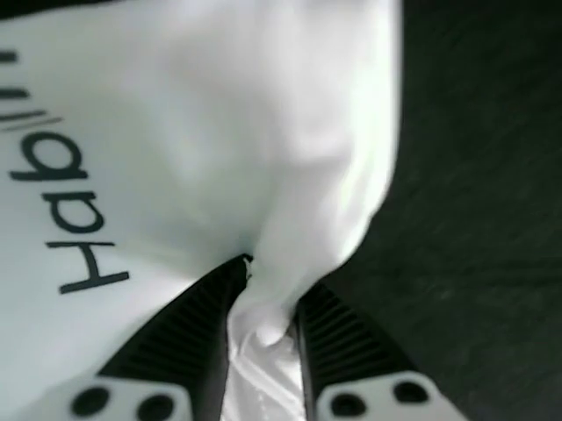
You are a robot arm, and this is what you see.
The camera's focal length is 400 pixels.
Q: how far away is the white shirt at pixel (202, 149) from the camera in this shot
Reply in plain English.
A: The white shirt at pixel (202, 149) sits 11.7 cm from the camera.
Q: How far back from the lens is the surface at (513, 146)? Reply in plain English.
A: From the viewpoint of this photo, the surface at (513, 146) is 10.6 cm away.
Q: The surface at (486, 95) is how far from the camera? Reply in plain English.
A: Relative to the camera, the surface at (486, 95) sits at a depth of 9.9 cm.
